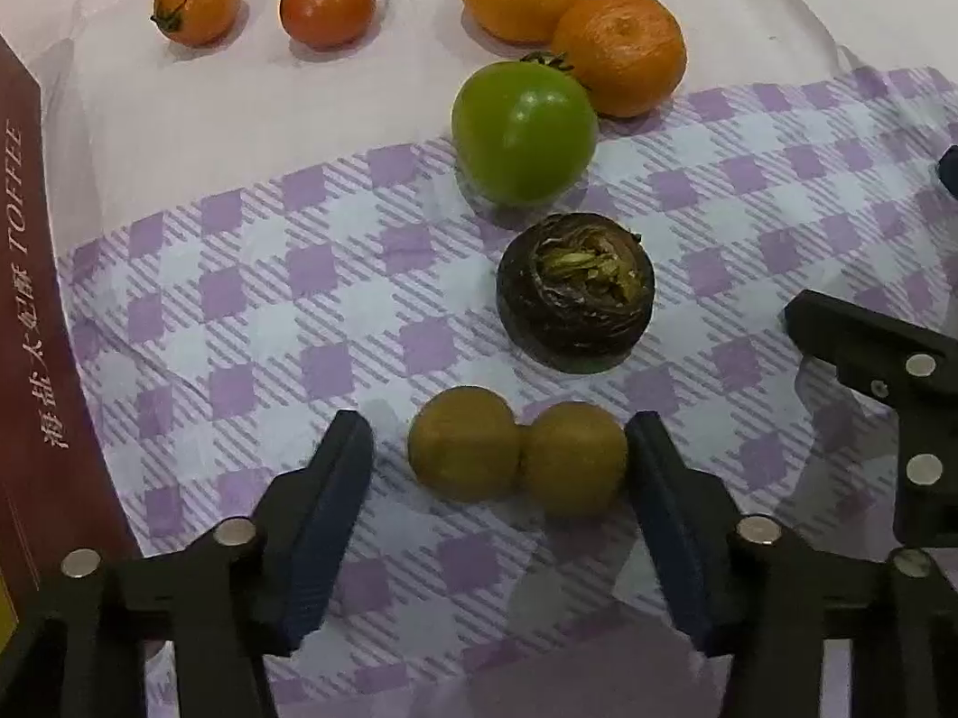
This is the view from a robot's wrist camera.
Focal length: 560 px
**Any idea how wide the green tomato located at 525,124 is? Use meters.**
0.03 meters

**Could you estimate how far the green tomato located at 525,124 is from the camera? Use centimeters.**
12 centimeters

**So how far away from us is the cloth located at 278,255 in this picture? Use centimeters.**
14 centimeters

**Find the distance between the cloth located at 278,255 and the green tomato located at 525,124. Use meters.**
0.07 meters

